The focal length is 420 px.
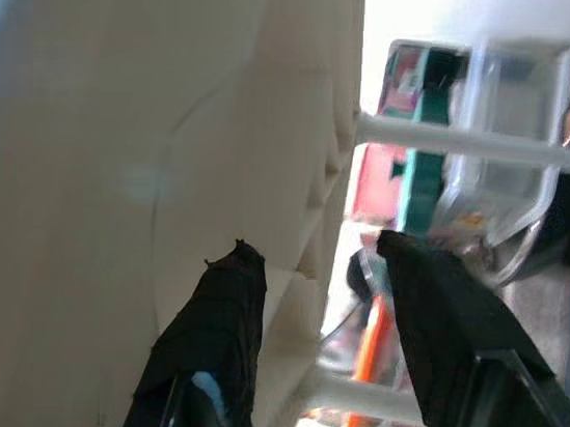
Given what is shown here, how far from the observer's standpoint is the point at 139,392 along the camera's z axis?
0.06 meters

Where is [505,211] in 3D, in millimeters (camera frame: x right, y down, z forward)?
(463, -3, 870)

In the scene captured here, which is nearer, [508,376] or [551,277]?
[508,376]

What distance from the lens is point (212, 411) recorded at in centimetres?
6.6

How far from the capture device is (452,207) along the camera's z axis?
0.90 meters

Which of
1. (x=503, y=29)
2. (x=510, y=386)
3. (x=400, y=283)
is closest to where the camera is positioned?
(x=510, y=386)

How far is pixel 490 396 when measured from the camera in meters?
0.06

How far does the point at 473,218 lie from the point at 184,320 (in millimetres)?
961

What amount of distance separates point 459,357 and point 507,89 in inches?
35.15

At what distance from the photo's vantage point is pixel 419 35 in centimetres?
84.0

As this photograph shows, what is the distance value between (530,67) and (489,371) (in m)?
0.93

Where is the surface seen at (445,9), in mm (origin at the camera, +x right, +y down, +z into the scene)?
(302, -383, 778)

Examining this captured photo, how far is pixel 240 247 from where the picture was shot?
0.10 m

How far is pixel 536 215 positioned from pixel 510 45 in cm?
34.0

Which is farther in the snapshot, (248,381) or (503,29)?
(503,29)

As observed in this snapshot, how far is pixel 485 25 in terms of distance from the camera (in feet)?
2.56

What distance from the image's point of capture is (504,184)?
801 mm

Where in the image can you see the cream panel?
(123, 172)
